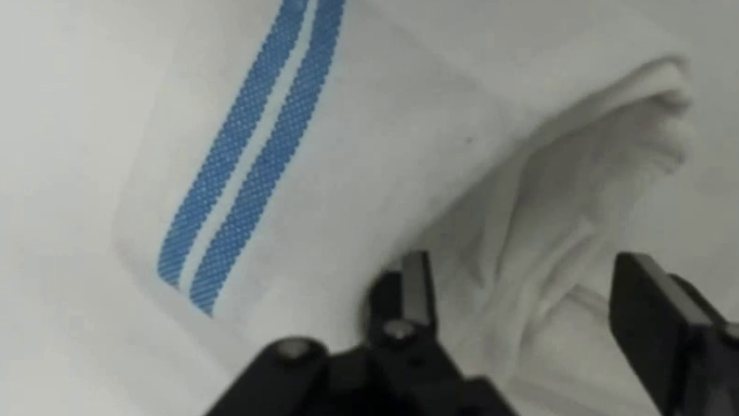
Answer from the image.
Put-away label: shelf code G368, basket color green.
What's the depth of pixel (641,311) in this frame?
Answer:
5.8 in
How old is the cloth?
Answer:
The photo can't tell me how old the cloth is.
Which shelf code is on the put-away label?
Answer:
G368
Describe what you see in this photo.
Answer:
A white cloth with two blue stripes lies loosely folded on a pale surface. Black gripper parts reach in from the bottom and right edges, and one of the fingers is partly tucked under a fold of the cloth.
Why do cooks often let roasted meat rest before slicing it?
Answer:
Resting helps the meat hold on to more of its juices when it is cut.
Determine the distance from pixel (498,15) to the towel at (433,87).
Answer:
0.9 in
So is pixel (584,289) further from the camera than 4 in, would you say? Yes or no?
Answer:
Yes
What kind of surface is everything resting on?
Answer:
A plain, whitish surface
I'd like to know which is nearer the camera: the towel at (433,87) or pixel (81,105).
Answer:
The towel at (433,87)
